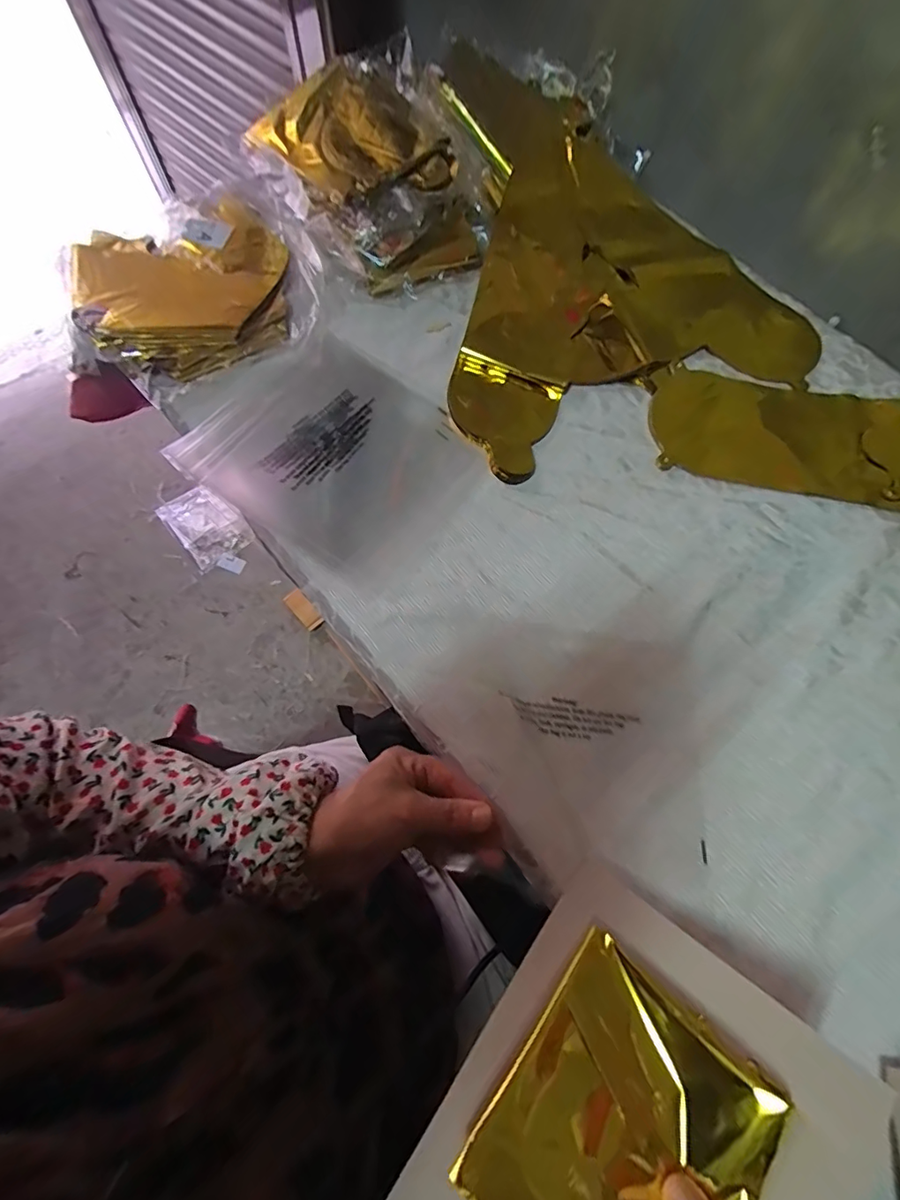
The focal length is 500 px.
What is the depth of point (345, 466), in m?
0.434
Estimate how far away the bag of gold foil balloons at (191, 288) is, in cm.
47.9
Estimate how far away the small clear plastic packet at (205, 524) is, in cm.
127.9
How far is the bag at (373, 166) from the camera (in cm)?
51.5
